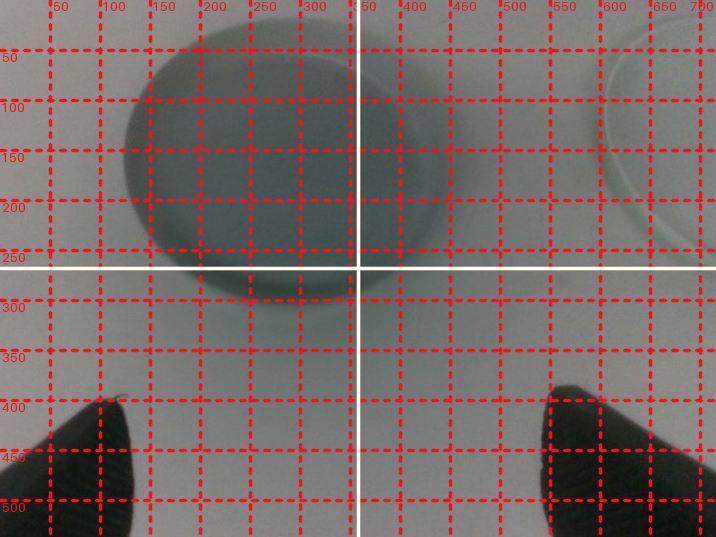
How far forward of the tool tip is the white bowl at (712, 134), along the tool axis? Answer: 323 millimeters
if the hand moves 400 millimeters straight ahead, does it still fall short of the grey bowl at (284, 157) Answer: no
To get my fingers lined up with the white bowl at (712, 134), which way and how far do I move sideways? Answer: 246 millimeters right
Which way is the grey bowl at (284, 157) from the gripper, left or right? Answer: left
